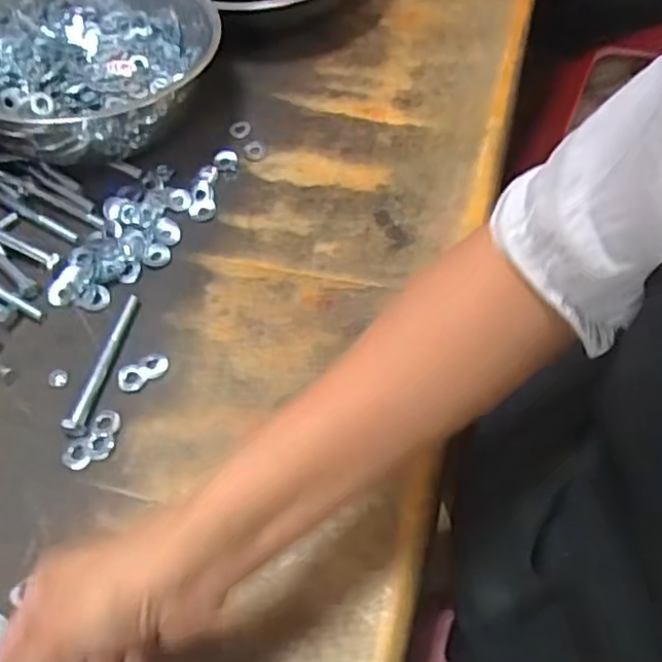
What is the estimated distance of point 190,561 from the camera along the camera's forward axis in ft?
1.024

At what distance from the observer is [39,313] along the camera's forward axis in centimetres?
54.2

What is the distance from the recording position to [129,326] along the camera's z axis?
1.733 ft

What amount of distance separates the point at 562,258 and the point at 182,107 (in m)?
0.421

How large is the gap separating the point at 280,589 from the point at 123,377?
0.192 meters

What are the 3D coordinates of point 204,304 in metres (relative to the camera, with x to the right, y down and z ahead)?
(-0.100, -0.021, 0.543)

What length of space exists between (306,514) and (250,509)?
0.092ft

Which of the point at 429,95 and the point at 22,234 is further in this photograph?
the point at 429,95

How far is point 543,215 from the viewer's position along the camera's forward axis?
0.327 metres

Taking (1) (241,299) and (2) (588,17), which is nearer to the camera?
(1) (241,299)

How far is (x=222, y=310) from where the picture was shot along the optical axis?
21.15 inches

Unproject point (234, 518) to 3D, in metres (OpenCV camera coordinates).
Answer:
(-0.044, 0.086, 0.319)

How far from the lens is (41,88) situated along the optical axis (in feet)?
1.974

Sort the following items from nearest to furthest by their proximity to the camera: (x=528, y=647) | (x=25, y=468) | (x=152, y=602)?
(x=152, y=602) < (x=528, y=647) < (x=25, y=468)

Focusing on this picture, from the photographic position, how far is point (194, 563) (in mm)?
312

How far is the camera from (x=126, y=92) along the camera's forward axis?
63.1 centimetres

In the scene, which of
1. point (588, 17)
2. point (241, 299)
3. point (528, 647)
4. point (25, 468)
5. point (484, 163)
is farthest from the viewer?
point (588, 17)

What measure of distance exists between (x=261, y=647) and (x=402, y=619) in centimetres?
8.4

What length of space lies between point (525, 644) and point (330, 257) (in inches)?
12.09

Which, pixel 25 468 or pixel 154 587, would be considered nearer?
pixel 154 587

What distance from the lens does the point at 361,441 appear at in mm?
333

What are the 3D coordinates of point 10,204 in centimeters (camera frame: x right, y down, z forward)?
(-28.1, -11.2, 60.1)

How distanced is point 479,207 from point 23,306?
37.7cm
